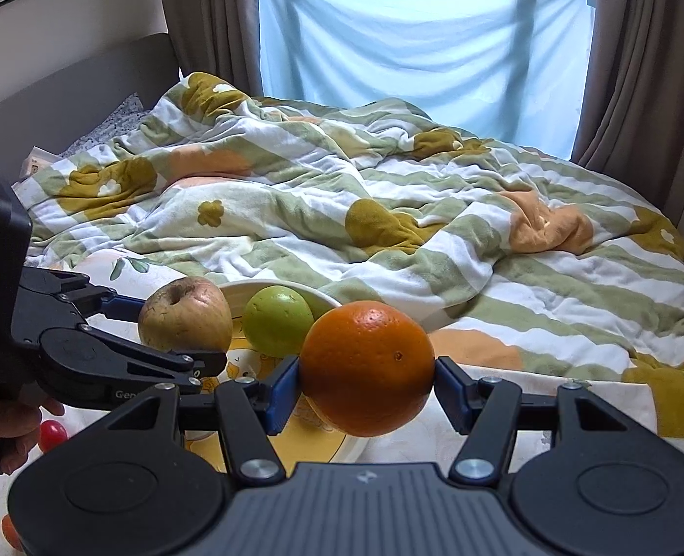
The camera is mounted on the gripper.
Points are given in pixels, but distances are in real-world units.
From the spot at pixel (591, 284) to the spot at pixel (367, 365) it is 64.0 cm.
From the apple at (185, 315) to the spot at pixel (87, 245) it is 73.7 cm.
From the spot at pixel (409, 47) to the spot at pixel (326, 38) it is 34.2 cm.
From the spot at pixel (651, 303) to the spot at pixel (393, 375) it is 66.6 cm.
